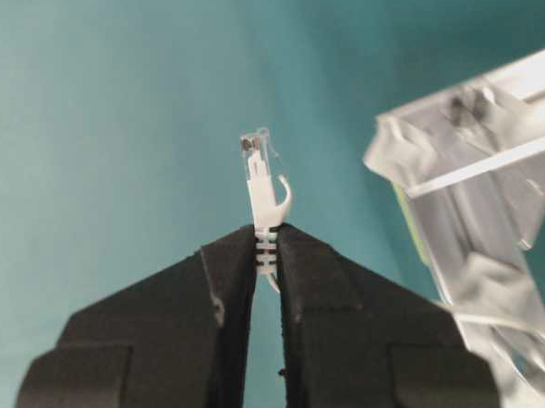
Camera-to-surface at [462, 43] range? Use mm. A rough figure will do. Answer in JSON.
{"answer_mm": 235}
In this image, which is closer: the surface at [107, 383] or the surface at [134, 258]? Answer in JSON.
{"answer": "surface at [107, 383]"}
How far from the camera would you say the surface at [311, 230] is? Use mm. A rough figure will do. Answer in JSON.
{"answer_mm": 240}
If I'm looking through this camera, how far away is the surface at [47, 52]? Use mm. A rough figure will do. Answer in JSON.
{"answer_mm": 268}
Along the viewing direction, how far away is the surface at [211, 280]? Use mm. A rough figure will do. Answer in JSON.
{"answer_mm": 102}
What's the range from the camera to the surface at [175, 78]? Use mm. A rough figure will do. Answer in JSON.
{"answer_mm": 255}
